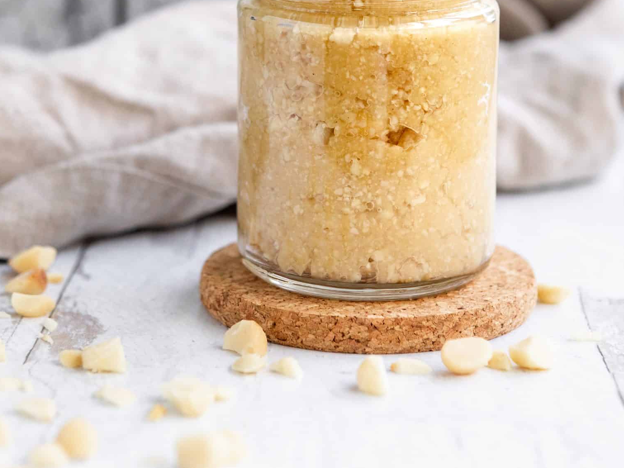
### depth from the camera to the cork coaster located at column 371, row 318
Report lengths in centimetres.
49.6

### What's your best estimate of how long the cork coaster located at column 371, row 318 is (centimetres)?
9.4

